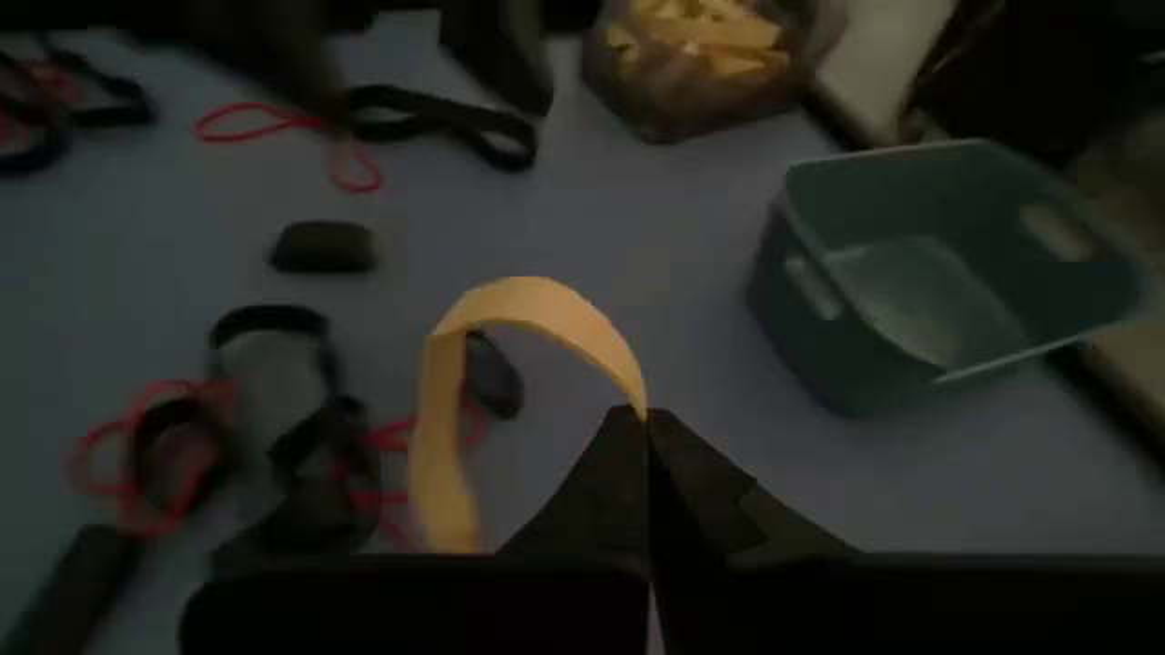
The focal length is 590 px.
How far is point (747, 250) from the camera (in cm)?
41.1
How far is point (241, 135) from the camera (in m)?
0.39
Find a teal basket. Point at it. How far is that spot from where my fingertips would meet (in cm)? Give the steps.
Where the fingertips would meet: pixel (647, 432), depth ≈ 10.9 cm
Teal basket: pixel (940, 270), depth ≈ 42.6 cm
Ahead = object depth - fingertip depth = 42.6 - 10.9 = 31.7 cm
Right of the fingertips ≈ 24.3 cm
Down from the fingertips ≈ -6.3 cm
Distance = √(ahead² + right² + down²) = √(31.7² + 24.3² + (-6.3)²) = 40.4 cm
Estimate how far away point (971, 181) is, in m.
0.40
